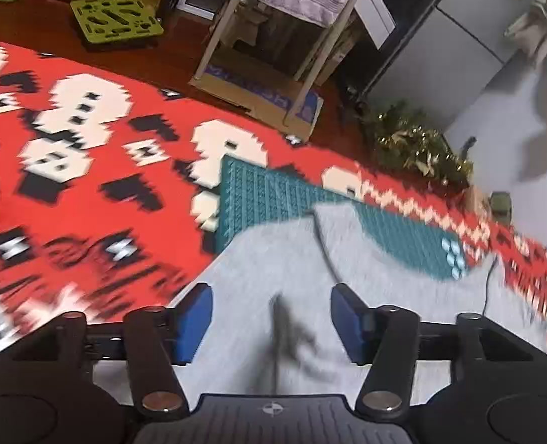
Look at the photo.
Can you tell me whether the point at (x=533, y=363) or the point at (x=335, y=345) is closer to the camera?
point at (x=533, y=363)
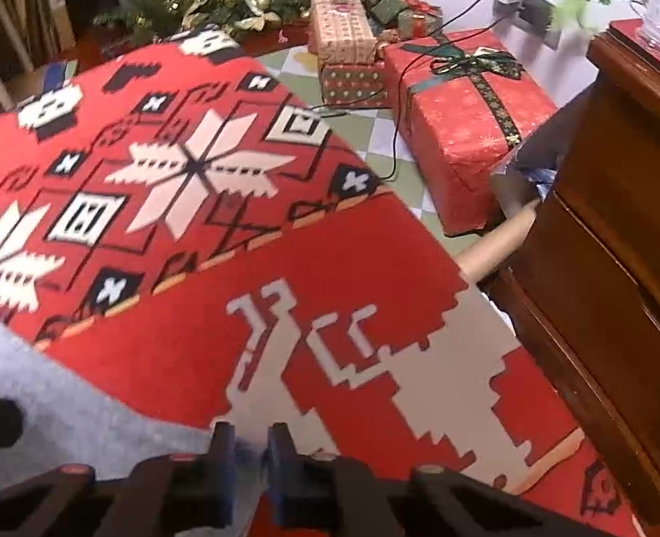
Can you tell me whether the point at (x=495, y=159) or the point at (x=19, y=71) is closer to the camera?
point at (x=495, y=159)
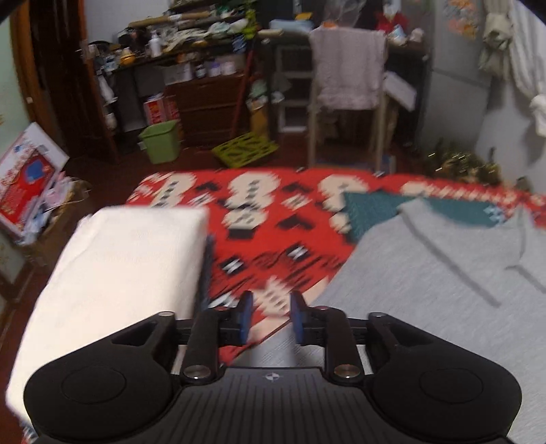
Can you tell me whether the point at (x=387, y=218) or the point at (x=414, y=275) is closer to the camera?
point at (x=414, y=275)
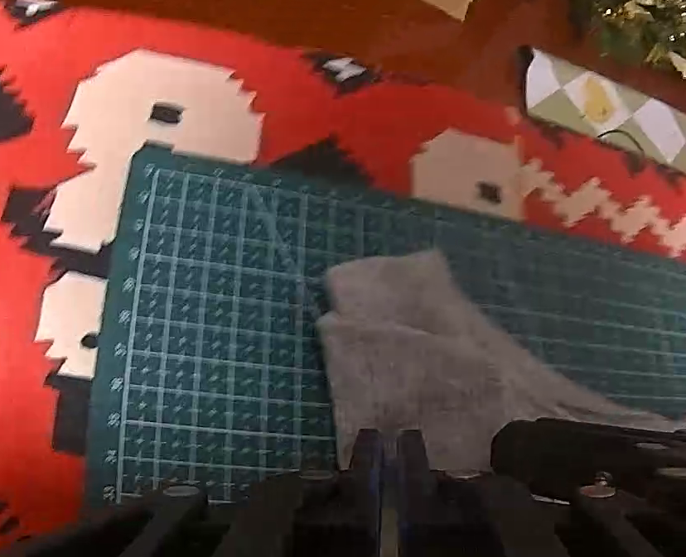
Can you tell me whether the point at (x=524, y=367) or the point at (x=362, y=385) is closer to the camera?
point at (x=362, y=385)
